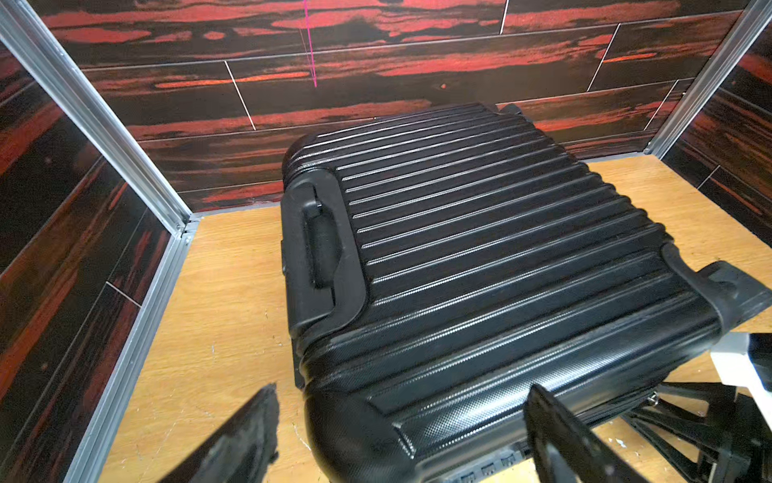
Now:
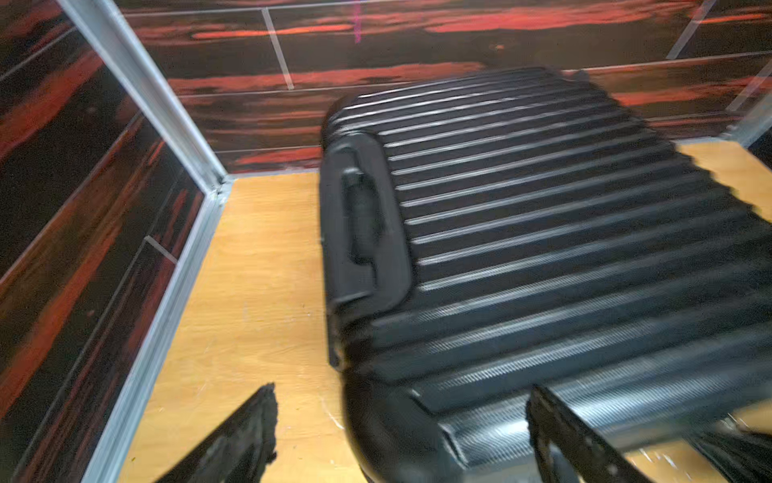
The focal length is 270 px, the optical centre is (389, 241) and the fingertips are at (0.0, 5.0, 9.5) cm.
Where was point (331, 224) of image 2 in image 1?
[293, 254]
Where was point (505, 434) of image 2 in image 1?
[449, 422]
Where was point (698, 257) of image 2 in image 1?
[602, 256]
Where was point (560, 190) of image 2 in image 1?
[493, 209]
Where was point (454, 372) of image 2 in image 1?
[405, 375]
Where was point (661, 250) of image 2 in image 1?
[573, 253]
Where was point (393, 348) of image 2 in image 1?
[351, 360]
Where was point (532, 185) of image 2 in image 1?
[469, 206]
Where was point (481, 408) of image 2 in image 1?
[428, 403]
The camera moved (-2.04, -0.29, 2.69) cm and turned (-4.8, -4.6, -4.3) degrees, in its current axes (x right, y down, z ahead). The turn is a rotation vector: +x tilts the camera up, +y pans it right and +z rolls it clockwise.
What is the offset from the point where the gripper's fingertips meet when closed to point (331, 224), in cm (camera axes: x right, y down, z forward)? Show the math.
In image 1: (293, 254)
Lens distortion: small
Without the rotation = (293, 254) rotated by (4.8, 4.6, 4.3) degrees = (317, 225)
Shift in x = 317 - 331 = -14 px
Pixels from centre = 317 - 389 = -72 px
Depth = (focal length * move right - pixels from centre * move ahead) / shift = (270 * (-2.04) - (-72) * 2.69) / (-14) = (-550.8 - (-193.68)) / (-14) = -357.12 / (-14) = 25.5 cm
Right of the camera = (x - centre x) * depth / focal length = (331 - 389) * 25.5 / 270 = -5.5 cm
Down from the camera = (y - centre y) * depth / focal length = (224 - 241) * 25.5 / 270 = -1.6 cm
From the fingertips = (right, down, depth) - fingertips = (-5.5, -1.6, 25.5) - (0.0, 5.0, 9.5) = (-5.5, -6.6, 16.0) cm
Would closing now pinch that exact spot? no
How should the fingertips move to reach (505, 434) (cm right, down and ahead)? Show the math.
In image 1: (449, 422)
Lens distortion: small
Without the rotation = (449, 422) rotated by (4.8, 4.6, 4.3) degrees = (456, 398)
Shift in x = 456 - 505 = -49 px
Pixels from centre = 456 - 389 = 67 px
Depth = (focal length * move right - pixels from centre * move ahead) / shift = (270 * (-2.04) - 67 * 2.69) / (-49) = (-550.8 - 180.23) / (-49) = -731.03 / (-49) = 14.9 cm
Right of the camera ≈ 6.4 cm
Down from the camera ≈ 10.0 cm
From the fingertips = (right, down, depth) - fingertips = (6.4, 10.0, 14.9) - (0.0, 5.0, 9.5) = (6.4, 5.0, 5.4) cm
Would closing now pinch that exact spot? no
